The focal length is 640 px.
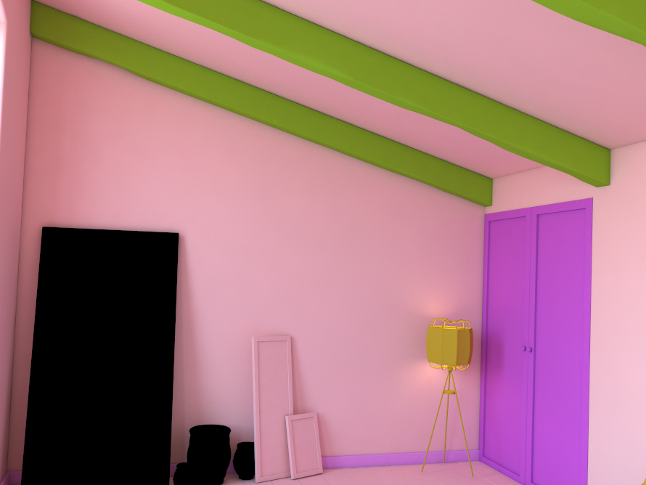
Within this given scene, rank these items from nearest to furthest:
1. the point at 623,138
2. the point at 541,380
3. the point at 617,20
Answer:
the point at 617,20, the point at 623,138, the point at 541,380

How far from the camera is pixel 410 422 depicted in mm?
6490

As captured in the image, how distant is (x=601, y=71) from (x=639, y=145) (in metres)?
1.11

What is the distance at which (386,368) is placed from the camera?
6441 mm

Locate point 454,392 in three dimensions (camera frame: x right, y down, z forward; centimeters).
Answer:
(127, 145, 622)

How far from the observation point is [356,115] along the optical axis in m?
6.01

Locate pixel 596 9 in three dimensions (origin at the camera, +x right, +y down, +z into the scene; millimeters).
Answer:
(1211, -1031, 2855)

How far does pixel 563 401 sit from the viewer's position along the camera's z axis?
17.9 feet

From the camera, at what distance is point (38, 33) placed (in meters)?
5.53

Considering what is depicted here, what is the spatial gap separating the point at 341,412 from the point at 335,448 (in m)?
0.35

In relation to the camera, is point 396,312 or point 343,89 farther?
point 396,312

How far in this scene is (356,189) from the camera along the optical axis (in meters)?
6.42

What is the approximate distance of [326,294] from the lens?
6295 mm

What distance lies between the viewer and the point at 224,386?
599cm

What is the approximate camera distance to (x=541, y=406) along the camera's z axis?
226 inches

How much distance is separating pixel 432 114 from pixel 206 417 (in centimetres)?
339

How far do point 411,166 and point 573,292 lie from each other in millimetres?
2002

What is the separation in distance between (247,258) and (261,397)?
130cm

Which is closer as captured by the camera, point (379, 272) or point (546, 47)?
point (546, 47)

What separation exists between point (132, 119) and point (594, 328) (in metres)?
4.35

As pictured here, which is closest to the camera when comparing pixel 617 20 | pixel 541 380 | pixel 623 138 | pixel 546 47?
pixel 617 20

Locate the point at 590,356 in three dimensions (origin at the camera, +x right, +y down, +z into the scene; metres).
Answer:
(2.14, 0.91, 5.14)

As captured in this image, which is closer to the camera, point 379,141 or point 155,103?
point 155,103
